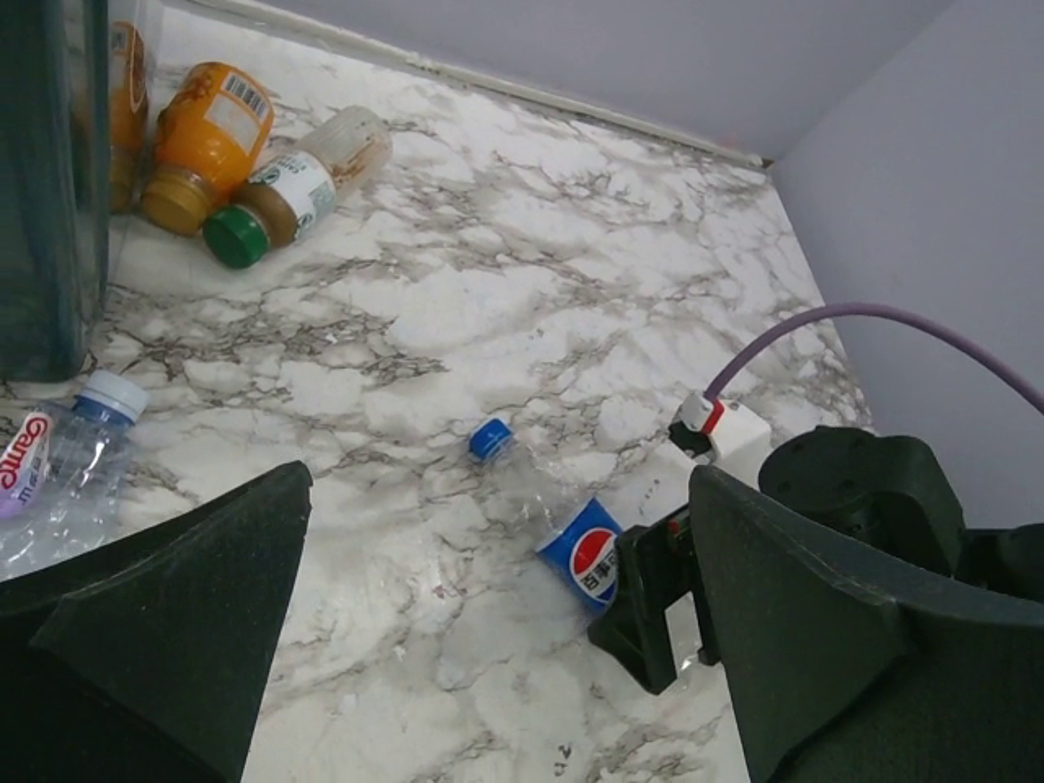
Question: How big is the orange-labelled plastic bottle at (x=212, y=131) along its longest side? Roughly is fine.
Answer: 12 cm.

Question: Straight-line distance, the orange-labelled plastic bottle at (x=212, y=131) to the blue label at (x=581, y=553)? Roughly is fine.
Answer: 38 cm.

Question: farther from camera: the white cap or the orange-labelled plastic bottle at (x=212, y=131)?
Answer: The orange-labelled plastic bottle.

